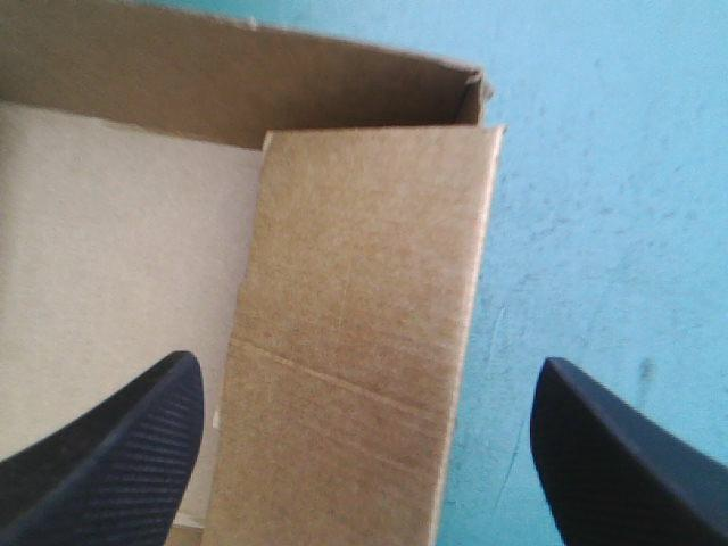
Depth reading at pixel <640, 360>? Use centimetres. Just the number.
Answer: 26.6
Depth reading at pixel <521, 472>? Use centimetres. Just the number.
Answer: 26.4
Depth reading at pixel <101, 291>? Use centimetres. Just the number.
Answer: 26.4
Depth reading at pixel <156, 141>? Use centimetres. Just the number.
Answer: 26.6
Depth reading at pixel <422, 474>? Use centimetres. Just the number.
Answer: 14.4
